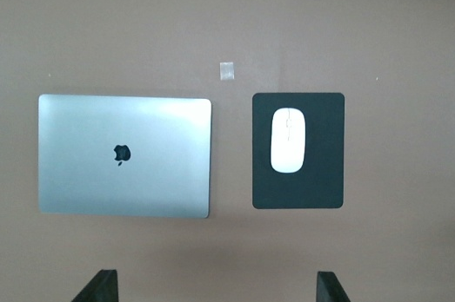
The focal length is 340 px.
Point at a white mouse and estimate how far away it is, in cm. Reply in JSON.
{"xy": [287, 124], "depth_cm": 59.7}
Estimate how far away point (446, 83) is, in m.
0.59
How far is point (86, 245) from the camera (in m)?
0.61
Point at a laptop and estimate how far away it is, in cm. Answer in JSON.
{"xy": [129, 156], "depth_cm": 58.9}
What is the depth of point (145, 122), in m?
0.59
